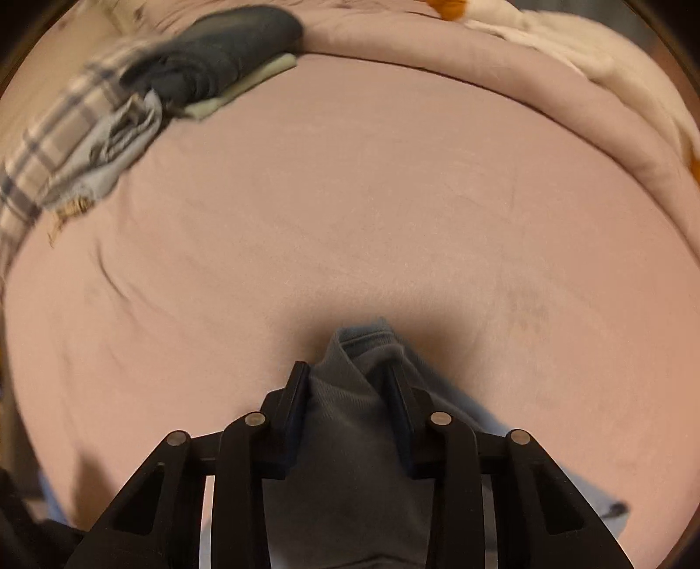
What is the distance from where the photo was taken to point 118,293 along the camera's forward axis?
0.133 m

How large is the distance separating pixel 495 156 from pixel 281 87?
0.219 meters

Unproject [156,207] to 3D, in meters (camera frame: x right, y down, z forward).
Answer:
(-0.147, -0.069, 0.157)

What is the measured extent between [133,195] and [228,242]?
140 millimetres

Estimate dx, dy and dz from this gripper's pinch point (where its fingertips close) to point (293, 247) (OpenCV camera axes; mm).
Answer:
(-30, -63, 4)

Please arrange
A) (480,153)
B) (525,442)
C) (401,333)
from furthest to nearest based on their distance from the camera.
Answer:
(480,153)
(401,333)
(525,442)

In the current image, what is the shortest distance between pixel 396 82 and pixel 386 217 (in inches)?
7.31

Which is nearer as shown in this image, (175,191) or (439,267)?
(439,267)

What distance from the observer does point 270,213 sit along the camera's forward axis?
143 millimetres

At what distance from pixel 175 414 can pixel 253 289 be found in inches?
3.06

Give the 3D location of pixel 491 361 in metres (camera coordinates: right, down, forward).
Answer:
(0.063, 0.028, 0.106)

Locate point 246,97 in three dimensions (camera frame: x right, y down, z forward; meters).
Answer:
(-0.108, -0.211, 0.207)

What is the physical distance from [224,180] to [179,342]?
0.112 metres

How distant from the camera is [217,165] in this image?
0.543 ft

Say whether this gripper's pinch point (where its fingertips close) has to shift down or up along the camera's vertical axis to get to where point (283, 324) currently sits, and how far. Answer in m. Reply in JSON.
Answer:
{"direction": "up", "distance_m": 0.025}

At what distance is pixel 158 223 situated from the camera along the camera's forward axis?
0.151 m

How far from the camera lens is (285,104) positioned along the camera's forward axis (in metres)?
0.192

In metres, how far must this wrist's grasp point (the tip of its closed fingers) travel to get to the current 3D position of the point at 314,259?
0.059

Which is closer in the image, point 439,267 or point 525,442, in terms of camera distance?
point 525,442

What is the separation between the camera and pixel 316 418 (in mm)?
93

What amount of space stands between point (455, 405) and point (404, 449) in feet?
0.137

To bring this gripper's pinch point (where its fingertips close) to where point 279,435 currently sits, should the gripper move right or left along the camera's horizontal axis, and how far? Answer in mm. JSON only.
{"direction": "left", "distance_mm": 22}

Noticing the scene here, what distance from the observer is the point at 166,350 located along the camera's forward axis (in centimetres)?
11.7

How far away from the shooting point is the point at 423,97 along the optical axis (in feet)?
0.607

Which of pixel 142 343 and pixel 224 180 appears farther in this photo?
pixel 224 180

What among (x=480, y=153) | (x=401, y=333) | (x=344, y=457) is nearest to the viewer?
(x=344, y=457)

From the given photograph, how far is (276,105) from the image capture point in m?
0.193
